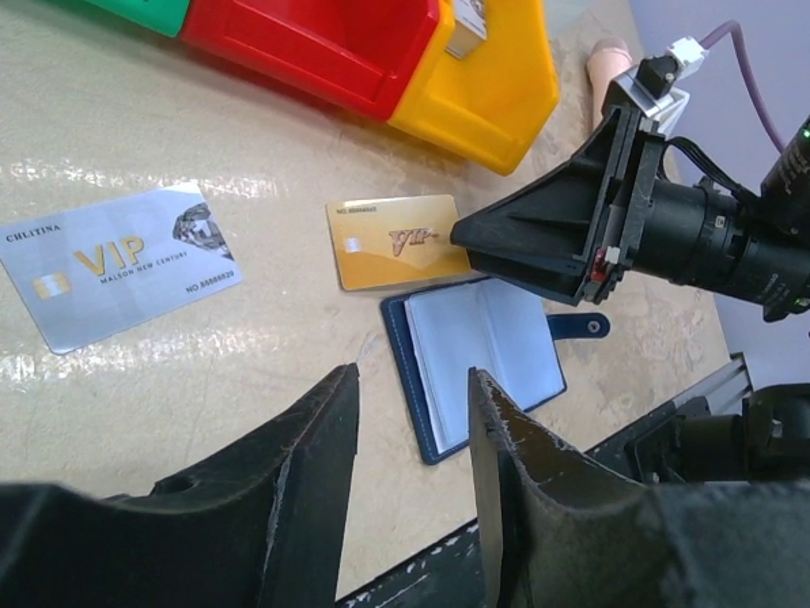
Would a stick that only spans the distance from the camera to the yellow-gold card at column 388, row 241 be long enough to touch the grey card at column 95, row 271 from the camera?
Yes.
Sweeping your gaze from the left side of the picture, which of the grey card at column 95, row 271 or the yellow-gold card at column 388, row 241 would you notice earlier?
The grey card.
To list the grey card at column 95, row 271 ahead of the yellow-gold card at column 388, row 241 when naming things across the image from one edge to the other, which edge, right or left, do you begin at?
Left.
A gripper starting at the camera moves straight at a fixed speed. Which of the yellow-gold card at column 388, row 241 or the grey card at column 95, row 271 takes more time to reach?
The yellow-gold card.
